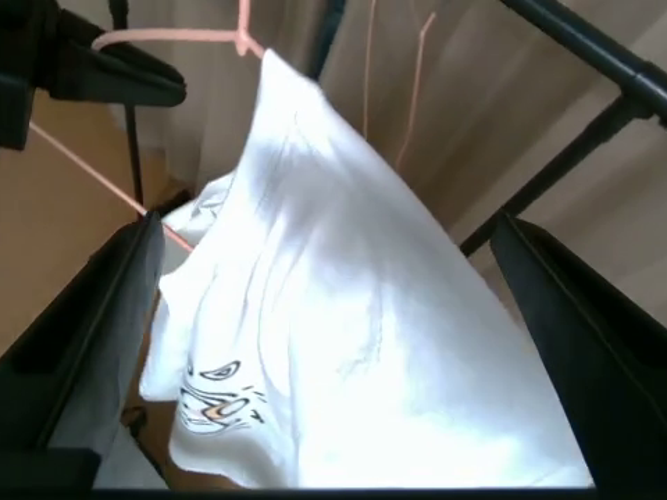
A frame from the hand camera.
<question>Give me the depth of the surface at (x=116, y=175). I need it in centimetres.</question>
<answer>149.9 centimetres.</answer>
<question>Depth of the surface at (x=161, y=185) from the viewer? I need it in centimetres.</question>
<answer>150.9 centimetres.</answer>
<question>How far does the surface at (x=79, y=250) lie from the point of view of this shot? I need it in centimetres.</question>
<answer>132.6 centimetres.</answer>
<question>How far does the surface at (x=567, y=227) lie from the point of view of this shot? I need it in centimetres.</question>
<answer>72.9 centimetres.</answer>
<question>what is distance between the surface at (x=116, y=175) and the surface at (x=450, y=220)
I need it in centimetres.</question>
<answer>117.8 centimetres.</answer>
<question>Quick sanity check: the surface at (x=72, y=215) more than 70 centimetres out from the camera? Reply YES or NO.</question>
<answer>YES.</answer>
